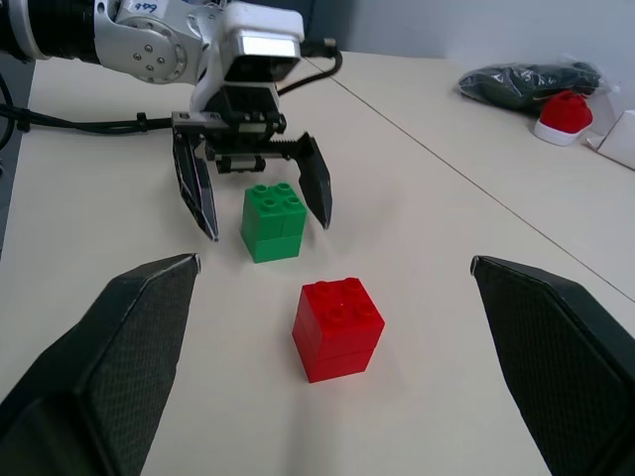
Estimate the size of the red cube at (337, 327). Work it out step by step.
Actual size ≈ 4.8 cm
Edge pixels: (327, 281), (349, 374)
Size in pixels = √((349 - 327)² + (374 - 281)²) = 96 px
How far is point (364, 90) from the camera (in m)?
0.566
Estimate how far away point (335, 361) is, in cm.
18.0
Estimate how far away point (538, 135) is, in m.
0.567
